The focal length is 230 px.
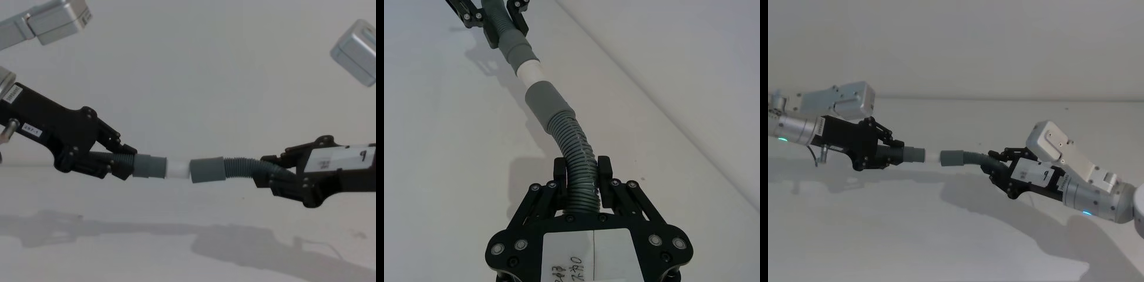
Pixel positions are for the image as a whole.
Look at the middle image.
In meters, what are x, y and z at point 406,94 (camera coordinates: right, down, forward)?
(-0.199, -0.056, 0.272)

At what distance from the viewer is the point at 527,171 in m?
0.257

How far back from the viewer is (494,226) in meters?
0.216

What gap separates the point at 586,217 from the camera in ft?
0.387

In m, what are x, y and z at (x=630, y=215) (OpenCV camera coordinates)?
(0.032, 0.042, 0.129)

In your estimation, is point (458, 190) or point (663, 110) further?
point (663, 110)

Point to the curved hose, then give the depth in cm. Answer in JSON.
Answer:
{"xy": [575, 159], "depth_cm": 16.5}

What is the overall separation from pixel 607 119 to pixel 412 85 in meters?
0.258

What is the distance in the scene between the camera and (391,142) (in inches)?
9.26

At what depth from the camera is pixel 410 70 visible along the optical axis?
0.295 meters

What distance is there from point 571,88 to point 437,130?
19.3cm

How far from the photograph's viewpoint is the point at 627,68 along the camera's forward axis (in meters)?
0.436

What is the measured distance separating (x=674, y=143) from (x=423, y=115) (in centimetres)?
33.9

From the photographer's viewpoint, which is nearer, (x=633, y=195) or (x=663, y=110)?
(x=633, y=195)

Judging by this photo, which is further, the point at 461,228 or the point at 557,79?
the point at 557,79

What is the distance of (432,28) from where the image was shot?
1.153ft

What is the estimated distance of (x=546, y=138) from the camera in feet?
0.949

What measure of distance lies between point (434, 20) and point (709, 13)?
0.414 metres
